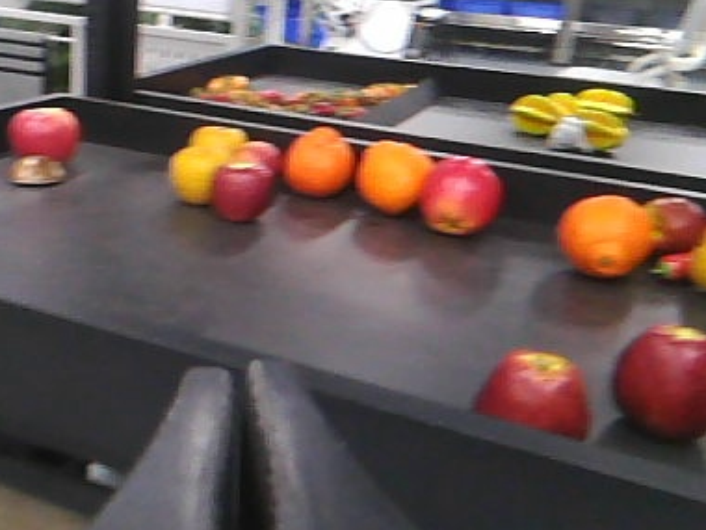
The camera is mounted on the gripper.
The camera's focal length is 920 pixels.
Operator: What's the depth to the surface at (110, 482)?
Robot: About 77.7 centimetres from the camera.
